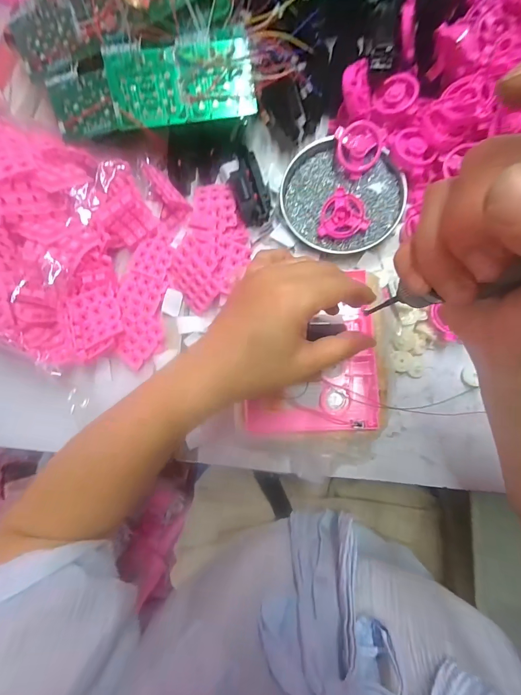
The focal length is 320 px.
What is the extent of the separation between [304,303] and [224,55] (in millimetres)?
310

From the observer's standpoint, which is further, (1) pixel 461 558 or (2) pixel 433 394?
(1) pixel 461 558

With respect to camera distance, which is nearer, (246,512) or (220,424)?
(220,424)

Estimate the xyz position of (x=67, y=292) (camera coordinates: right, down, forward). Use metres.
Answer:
(-0.208, -0.059, 0.345)

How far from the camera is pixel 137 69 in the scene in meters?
0.323

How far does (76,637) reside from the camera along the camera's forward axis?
0.188 m

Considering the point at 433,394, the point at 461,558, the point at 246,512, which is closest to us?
the point at 433,394

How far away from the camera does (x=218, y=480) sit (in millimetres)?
428

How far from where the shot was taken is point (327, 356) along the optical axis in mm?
217

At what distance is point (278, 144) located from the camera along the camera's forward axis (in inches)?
15.78

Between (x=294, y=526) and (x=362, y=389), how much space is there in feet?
0.505

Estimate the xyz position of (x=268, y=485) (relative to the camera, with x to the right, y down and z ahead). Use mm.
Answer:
(10, 168, 392)

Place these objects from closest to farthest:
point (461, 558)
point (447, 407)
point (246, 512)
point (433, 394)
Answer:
point (447, 407)
point (433, 394)
point (246, 512)
point (461, 558)

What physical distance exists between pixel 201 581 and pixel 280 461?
0.128m

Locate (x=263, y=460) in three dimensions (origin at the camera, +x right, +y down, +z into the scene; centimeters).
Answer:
(0.3, 12.4, 35.3)

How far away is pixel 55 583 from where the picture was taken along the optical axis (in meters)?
0.211

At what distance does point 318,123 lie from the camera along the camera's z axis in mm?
398

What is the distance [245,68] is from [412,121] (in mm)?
189

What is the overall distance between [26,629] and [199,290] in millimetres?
292

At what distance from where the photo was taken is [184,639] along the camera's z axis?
7.85 inches

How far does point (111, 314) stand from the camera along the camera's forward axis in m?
0.349

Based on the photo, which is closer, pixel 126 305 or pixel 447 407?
pixel 447 407

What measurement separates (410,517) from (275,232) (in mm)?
393
